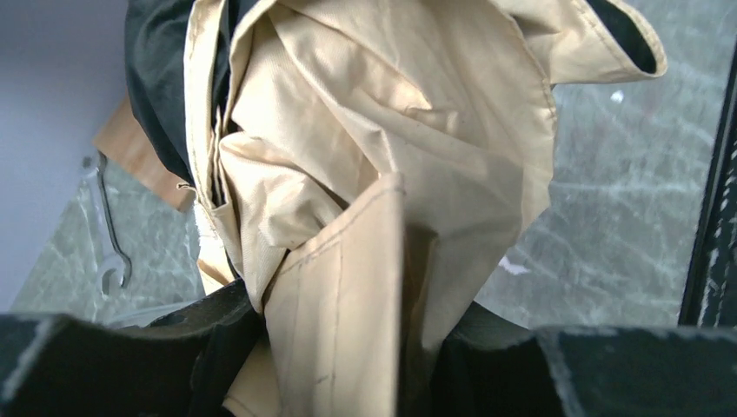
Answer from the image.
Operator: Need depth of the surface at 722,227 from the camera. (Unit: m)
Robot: 0.273
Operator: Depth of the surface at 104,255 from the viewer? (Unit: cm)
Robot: 47.2
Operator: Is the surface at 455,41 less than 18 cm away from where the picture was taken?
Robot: Yes
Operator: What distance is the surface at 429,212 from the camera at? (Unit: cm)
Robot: 7.5
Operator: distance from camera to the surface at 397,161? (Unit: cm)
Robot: 7.4
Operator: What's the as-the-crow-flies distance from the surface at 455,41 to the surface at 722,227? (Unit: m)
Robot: 0.311
